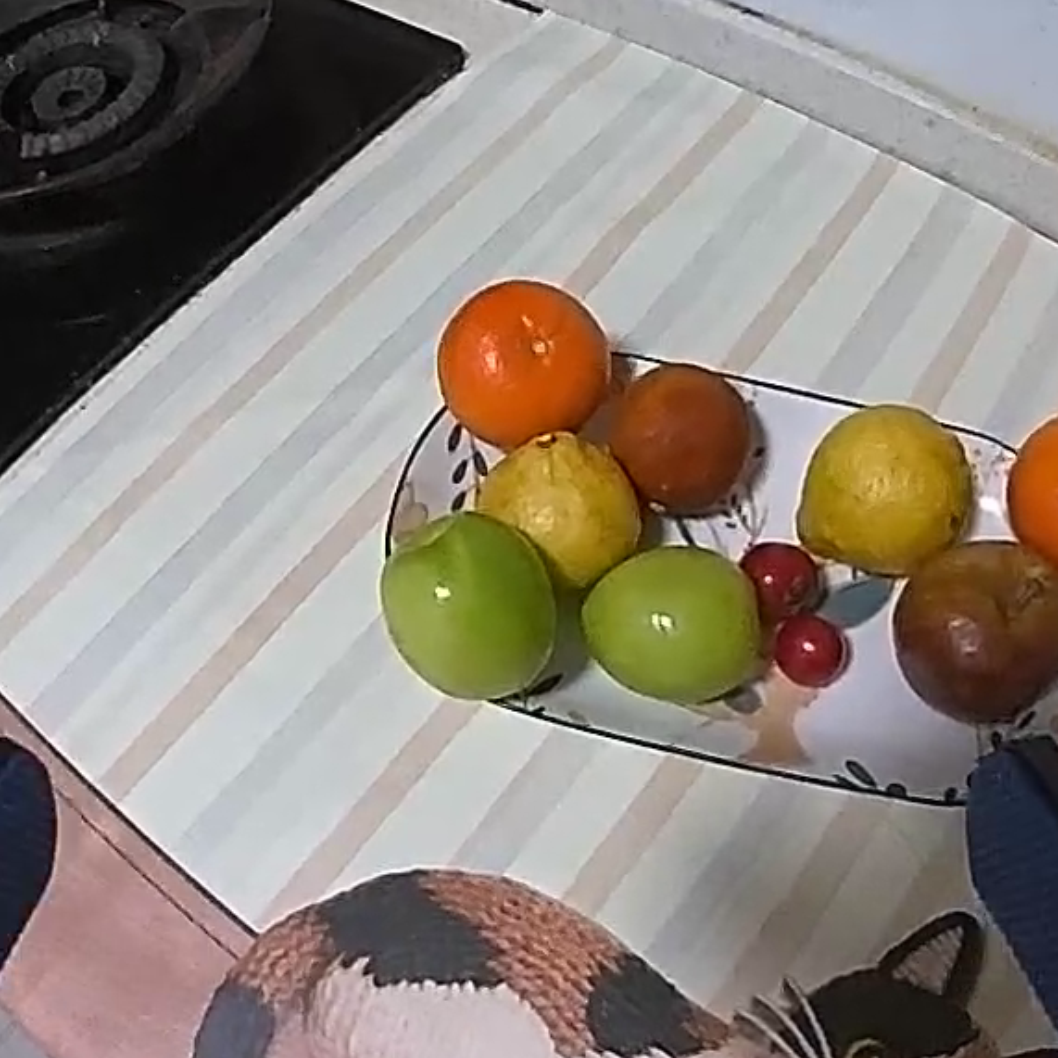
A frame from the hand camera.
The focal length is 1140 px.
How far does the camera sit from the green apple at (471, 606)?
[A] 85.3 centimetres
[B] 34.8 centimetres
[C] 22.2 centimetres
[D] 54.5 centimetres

B

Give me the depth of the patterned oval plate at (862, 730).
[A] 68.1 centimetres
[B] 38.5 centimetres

B

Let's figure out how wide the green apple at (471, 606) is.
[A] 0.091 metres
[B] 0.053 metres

B

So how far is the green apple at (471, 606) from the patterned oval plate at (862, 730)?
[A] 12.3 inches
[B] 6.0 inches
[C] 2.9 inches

B

